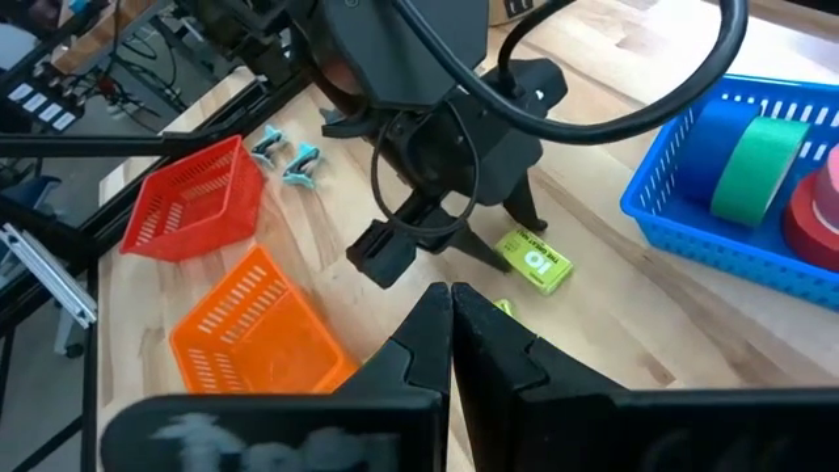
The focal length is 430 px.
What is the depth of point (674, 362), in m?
0.251
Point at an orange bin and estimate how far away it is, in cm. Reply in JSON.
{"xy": [254, 345], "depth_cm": 39.3}
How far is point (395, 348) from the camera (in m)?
0.071
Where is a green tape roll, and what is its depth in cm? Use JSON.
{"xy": [762, 161], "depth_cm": 22.5}
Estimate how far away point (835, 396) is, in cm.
3.5
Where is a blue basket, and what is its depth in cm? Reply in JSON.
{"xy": [750, 253], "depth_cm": 21.3}
